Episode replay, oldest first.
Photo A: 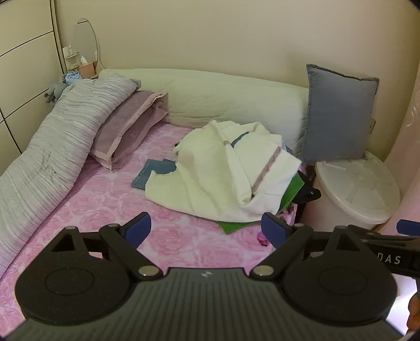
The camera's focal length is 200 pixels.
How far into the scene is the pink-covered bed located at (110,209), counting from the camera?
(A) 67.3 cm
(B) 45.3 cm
A
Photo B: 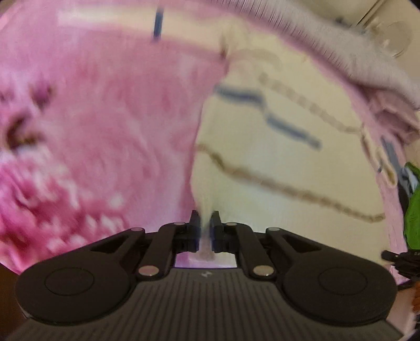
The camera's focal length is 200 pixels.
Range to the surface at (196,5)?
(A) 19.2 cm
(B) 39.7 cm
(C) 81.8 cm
B
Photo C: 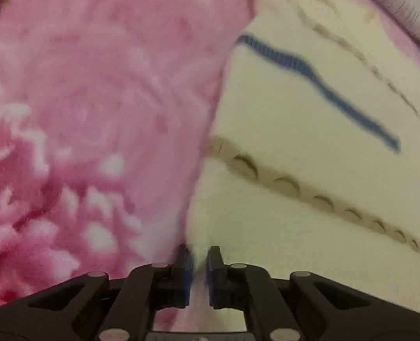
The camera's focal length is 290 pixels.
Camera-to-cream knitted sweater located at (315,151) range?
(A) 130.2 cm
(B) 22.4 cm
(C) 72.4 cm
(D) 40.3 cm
B
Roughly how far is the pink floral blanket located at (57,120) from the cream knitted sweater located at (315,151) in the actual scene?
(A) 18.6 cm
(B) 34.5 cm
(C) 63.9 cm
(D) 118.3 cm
A
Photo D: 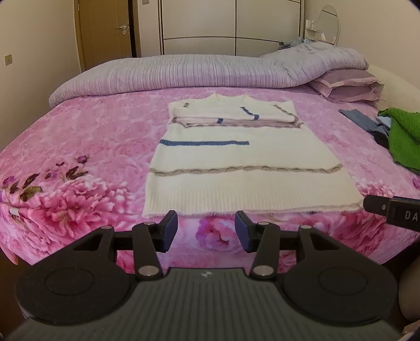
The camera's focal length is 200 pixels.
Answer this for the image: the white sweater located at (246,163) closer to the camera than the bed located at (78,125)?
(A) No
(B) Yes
B
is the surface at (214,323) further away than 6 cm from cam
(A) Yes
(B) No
B
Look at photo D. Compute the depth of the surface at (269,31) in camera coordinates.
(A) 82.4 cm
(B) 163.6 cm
B
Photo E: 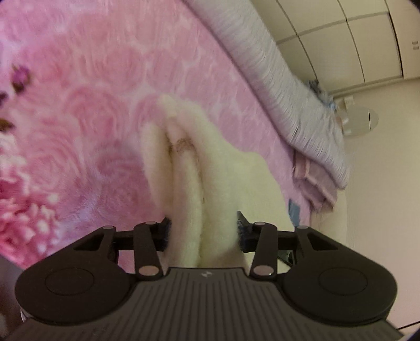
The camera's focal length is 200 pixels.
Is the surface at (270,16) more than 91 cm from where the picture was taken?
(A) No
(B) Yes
B
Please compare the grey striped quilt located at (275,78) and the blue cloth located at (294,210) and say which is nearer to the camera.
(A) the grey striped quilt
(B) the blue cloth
A
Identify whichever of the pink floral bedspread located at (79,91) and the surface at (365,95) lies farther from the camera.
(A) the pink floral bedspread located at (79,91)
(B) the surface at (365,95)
B
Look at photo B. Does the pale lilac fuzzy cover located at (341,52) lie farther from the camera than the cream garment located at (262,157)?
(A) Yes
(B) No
A
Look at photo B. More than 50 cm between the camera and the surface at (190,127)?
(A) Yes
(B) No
B
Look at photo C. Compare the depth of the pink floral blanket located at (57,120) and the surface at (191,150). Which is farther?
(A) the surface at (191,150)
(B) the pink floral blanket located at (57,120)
A
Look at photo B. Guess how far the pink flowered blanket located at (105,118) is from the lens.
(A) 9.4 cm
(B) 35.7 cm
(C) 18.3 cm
C
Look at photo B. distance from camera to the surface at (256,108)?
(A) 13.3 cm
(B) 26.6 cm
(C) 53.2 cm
B
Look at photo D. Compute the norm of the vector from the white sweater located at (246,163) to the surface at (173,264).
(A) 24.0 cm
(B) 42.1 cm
A
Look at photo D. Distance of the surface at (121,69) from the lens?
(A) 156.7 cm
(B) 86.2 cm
B
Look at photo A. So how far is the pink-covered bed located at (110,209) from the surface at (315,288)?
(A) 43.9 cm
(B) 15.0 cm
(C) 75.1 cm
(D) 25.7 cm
C
